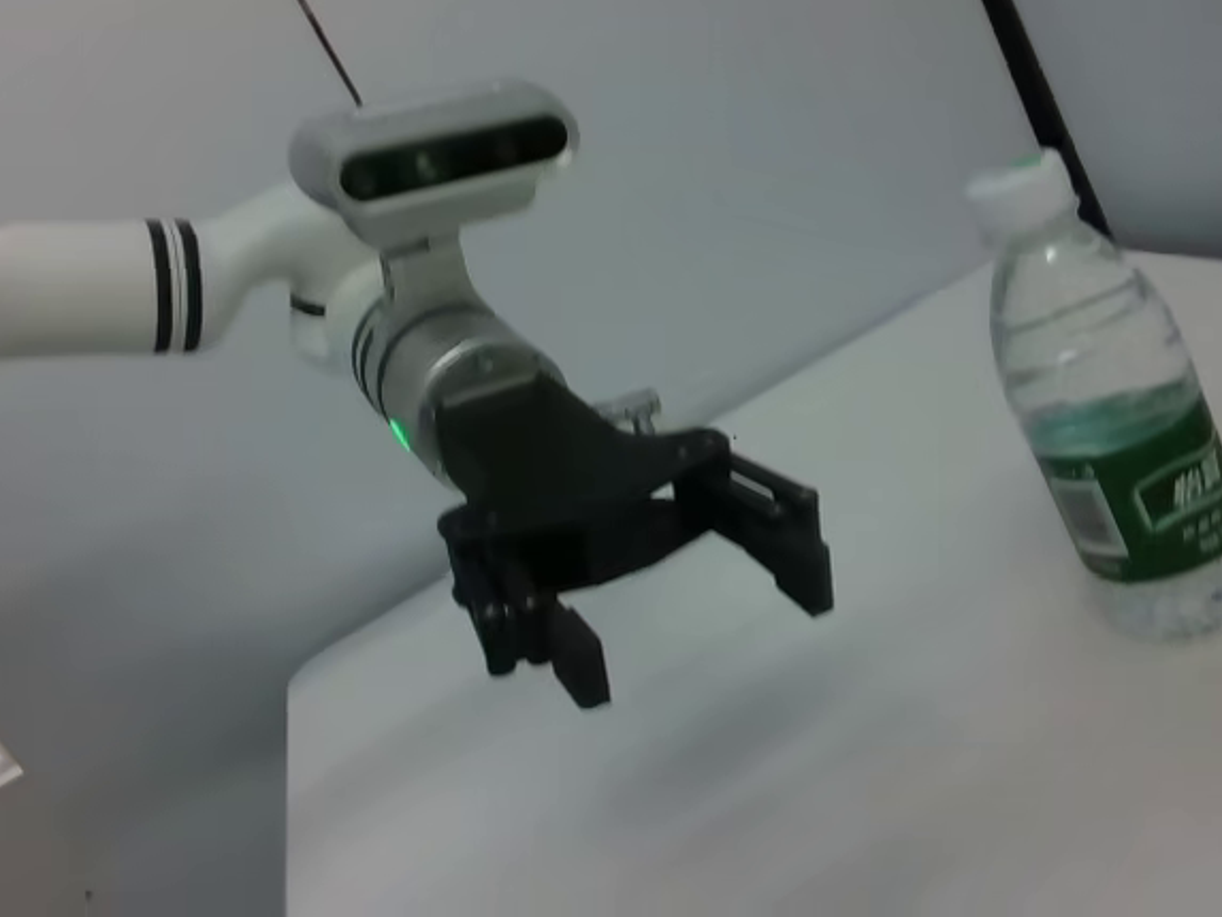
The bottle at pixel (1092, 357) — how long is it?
Approximately 177 millimeters.
